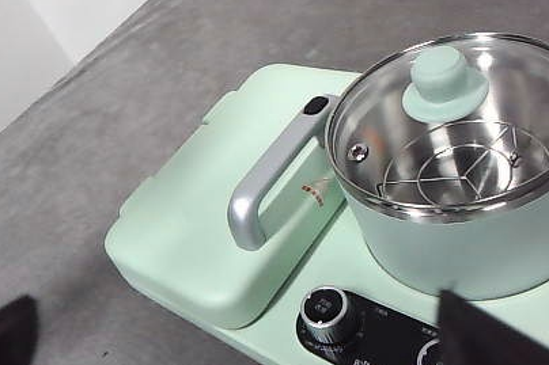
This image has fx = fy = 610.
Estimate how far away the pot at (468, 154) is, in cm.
39.7
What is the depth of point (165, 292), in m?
0.471
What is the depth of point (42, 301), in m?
0.628
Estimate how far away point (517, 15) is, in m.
0.654
